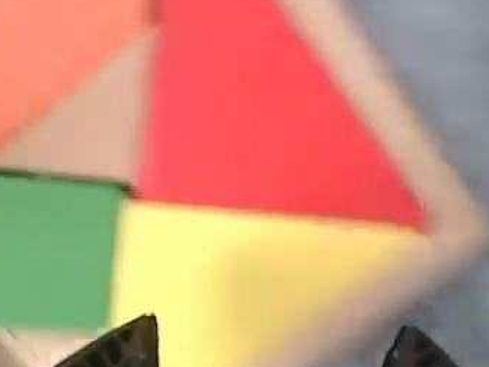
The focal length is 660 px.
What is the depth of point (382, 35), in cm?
15.2
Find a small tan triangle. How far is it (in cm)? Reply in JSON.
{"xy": [89, 136], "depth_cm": 14.3}
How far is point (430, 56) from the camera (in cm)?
15.5
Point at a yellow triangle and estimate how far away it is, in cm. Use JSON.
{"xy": [230, 281], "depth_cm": 15.5}
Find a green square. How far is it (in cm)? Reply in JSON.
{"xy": [37, 238], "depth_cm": 15.1}
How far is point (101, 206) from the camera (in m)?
0.15
